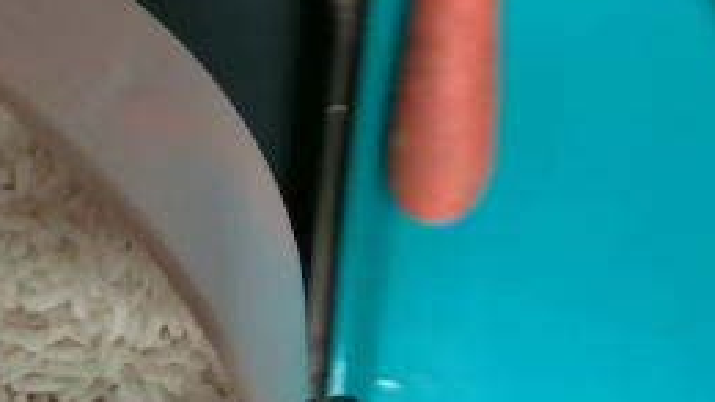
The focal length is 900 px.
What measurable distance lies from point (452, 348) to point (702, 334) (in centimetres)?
8.0

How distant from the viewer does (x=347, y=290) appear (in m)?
0.27

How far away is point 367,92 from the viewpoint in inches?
9.74

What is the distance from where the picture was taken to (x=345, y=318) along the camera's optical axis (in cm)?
27.3

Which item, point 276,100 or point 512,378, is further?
point 512,378

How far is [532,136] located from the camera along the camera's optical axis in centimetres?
26.8

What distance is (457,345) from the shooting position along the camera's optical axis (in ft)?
0.97

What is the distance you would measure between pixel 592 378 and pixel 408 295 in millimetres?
68

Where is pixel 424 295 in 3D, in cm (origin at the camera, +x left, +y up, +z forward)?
(-2.1, -2.9, 28.8)

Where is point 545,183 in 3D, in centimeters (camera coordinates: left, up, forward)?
(-5.6, 0.6, 27.4)

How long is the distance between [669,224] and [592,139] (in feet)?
0.12

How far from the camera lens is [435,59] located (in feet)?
0.77

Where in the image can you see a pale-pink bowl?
(122, 114)

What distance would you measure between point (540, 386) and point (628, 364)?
0.095 ft

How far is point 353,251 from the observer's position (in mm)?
266

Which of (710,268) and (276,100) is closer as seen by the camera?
(276,100)

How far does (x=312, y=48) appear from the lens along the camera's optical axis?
25.5 cm
